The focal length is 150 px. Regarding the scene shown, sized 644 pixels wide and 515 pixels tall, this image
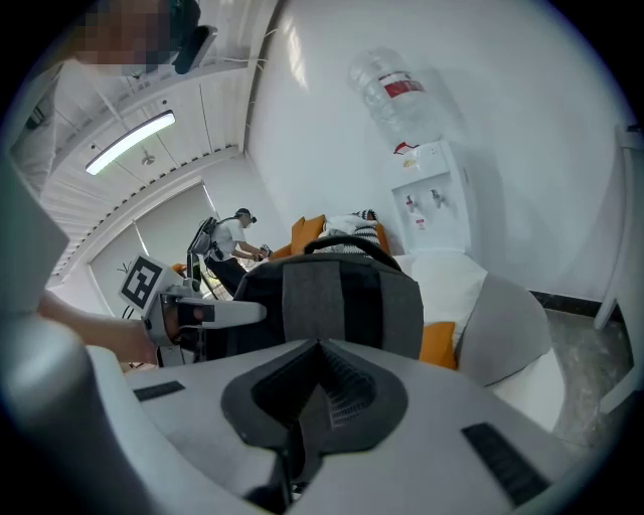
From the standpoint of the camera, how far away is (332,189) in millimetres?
1296

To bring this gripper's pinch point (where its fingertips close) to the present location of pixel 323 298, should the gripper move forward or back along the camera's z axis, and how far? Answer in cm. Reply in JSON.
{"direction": "forward", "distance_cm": 3.7}

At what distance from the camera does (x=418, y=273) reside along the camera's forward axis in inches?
17.97

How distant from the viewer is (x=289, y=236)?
9.497 feet

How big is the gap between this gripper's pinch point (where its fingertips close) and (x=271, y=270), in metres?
0.091

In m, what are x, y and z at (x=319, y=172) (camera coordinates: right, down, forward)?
(-0.022, -0.842, 1.298)

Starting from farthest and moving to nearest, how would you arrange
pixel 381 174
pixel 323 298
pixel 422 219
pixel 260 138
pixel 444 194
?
pixel 260 138, pixel 381 174, pixel 422 219, pixel 444 194, pixel 323 298

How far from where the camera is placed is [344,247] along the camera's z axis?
87.9 cm

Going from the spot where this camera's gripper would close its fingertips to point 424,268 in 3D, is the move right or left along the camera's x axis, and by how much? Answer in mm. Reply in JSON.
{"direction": "right", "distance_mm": 342}

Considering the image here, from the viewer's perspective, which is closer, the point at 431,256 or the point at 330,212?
the point at 431,256

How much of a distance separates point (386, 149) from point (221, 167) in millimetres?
3085

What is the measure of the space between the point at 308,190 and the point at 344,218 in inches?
33.17

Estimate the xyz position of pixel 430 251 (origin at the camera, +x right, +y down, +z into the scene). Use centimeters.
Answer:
(44.4, -4.3, 54.7)

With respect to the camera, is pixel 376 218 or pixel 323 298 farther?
pixel 376 218

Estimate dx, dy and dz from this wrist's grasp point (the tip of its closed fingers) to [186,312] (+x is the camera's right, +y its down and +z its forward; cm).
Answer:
(-13.9, 0.1, 2.2)

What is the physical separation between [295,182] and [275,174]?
1.947 feet

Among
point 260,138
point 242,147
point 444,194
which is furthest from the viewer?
point 242,147

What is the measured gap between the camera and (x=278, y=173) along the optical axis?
196.5cm

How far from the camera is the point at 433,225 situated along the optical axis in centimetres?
50.0

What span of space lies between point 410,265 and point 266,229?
2.808 meters

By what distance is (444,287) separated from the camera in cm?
38.4

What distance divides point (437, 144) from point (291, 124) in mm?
1489

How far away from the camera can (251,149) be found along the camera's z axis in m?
2.298

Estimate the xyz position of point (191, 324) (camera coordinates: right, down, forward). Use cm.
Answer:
(-14.2, 6.8, 12.9)

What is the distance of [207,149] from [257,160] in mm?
990

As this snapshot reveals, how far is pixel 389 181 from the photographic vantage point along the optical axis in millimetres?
536

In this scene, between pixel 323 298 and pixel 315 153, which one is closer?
pixel 323 298
